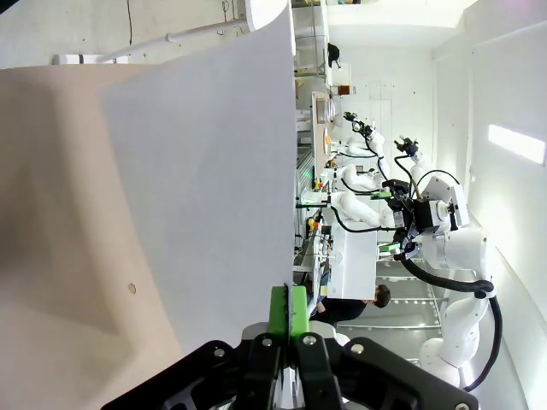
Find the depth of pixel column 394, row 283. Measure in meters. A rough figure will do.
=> Approx. 4.48 meters.
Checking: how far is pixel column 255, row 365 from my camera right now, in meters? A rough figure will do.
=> Approx. 0.09 meters.
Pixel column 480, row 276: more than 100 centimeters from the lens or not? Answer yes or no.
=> No.
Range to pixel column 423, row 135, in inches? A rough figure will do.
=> Approx. 160 inches.
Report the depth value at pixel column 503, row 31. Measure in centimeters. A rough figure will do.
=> Approx. 184 centimeters.
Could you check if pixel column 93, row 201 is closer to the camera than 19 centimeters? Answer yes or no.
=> No.
